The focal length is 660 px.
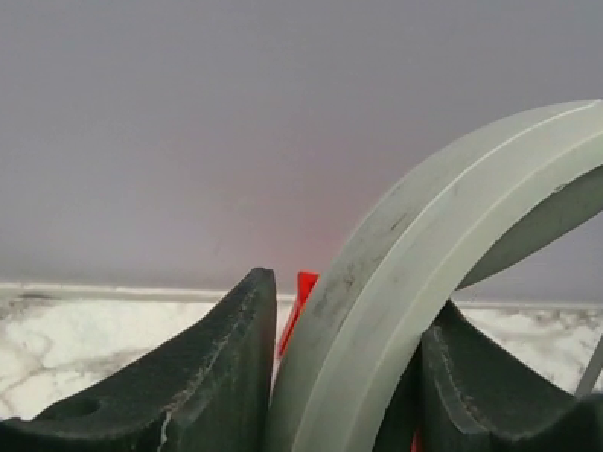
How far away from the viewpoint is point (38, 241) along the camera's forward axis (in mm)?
613

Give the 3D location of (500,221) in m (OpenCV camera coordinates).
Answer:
(0.034, -0.001, 0.111)

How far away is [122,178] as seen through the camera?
585 mm

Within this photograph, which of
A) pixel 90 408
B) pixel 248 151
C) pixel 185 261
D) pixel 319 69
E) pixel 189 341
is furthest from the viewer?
pixel 185 261

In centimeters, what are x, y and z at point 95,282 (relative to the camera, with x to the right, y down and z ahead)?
(-19.5, 5.3, 65.6)

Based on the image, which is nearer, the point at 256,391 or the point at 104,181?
the point at 256,391

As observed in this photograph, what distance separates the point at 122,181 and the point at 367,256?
49.6 centimetres

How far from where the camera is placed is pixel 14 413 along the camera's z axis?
53.0cm

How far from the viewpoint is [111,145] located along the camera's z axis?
561 mm

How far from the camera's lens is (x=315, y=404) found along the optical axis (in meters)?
0.113

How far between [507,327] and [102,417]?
0.768m

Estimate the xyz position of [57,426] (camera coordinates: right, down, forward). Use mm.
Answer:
(-23, 19, 67)

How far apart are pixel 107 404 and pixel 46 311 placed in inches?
22.70

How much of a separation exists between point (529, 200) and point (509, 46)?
20.05 inches

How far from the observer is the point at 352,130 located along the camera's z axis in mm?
601

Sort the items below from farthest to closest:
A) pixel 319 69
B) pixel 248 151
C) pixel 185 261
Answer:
pixel 185 261 → pixel 248 151 → pixel 319 69

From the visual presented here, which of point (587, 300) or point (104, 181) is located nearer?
point (104, 181)

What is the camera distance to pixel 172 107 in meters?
0.548

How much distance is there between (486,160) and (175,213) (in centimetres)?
52.5

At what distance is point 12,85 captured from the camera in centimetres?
50.9

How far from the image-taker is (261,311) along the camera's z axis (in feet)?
0.410

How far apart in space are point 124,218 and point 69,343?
0.384 ft
